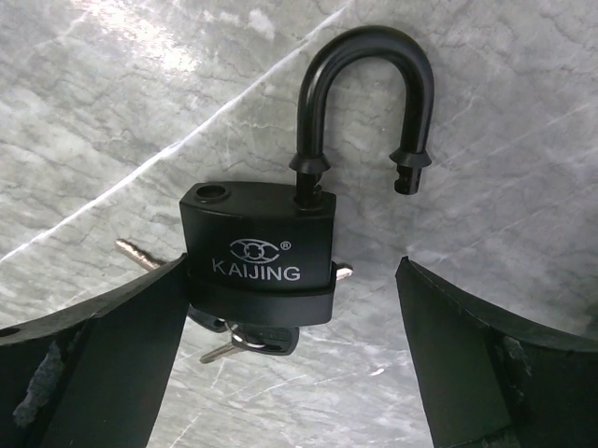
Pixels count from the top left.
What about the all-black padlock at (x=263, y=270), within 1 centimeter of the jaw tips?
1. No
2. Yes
1. No
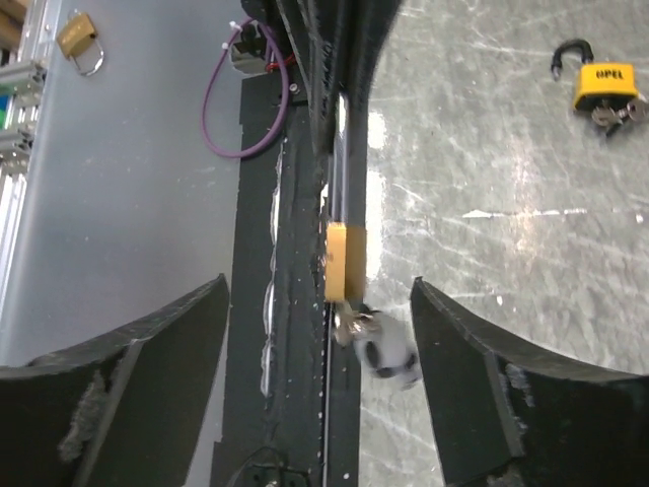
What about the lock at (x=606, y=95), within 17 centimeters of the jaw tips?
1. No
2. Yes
1. No
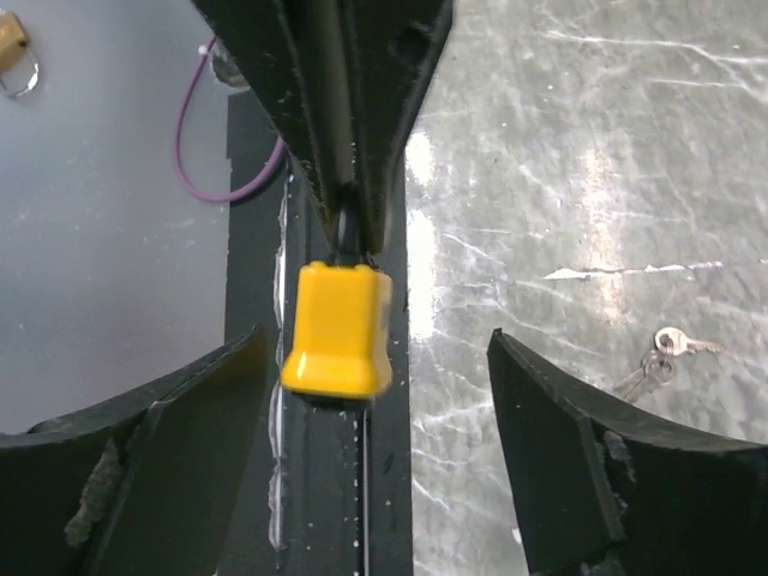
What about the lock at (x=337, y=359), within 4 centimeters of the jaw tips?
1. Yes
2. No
1. Yes
